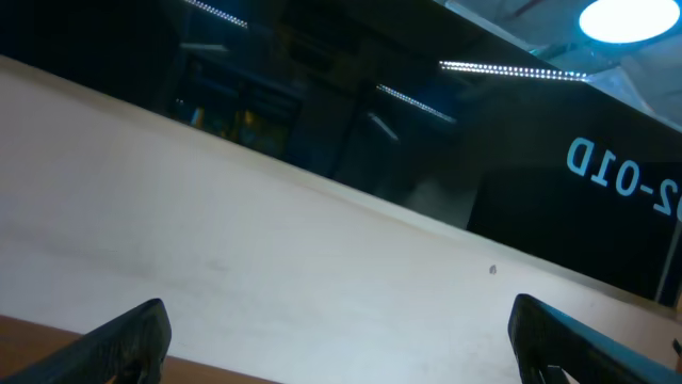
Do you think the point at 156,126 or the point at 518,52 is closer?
the point at 156,126

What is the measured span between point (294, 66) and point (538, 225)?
610 millimetres

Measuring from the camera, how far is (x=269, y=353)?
2.082 ft

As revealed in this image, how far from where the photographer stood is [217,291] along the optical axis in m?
0.612

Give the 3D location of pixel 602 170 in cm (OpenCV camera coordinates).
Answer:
(59.7, -5.2, 78.5)

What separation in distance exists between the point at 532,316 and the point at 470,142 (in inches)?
26.51

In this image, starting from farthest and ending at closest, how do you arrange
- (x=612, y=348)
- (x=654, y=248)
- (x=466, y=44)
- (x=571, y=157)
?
(x=654, y=248) → (x=571, y=157) → (x=466, y=44) → (x=612, y=348)

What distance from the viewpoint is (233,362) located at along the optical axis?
621 millimetres

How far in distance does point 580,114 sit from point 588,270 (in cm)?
35.4

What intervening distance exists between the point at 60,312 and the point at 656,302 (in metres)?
1.257

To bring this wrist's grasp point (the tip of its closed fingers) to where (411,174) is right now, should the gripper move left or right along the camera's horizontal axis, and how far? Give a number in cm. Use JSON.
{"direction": "right", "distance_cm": 13.8}

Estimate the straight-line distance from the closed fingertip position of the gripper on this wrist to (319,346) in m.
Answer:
0.617

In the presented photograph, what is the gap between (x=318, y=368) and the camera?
25.78 inches

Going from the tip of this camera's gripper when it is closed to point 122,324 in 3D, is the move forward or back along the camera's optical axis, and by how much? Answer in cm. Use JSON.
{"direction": "back", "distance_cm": 1.9}

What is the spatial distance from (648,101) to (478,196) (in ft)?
1.515

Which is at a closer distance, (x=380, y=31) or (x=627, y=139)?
(x=380, y=31)

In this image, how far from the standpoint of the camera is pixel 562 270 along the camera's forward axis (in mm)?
769

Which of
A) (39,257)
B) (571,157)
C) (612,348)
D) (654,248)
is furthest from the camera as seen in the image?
(654,248)

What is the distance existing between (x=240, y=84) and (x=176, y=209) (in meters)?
0.245

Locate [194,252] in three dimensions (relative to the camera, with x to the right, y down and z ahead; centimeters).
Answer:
(-25.8, 10.4, 60.2)

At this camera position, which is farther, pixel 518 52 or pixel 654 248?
pixel 654 248

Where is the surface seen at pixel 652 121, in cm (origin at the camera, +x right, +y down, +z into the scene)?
(73.5, -17.0, 81.0)

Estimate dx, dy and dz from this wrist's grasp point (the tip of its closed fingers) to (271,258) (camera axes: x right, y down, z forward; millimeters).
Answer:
(-129, 86, 536)

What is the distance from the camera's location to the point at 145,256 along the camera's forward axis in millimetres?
586

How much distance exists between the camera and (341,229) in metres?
0.657

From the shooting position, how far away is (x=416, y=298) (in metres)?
0.693

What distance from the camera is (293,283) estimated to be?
64.1 cm
